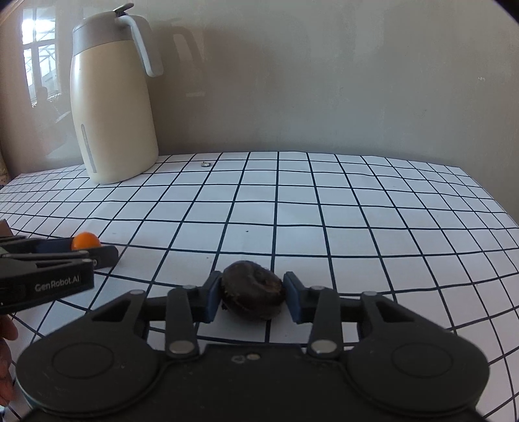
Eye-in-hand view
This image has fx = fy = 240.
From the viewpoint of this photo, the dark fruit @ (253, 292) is 11.9 centimeters away.
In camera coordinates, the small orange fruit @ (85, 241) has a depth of 18.1 centimeters.
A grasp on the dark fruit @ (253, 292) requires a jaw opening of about 3.5 centimeters.
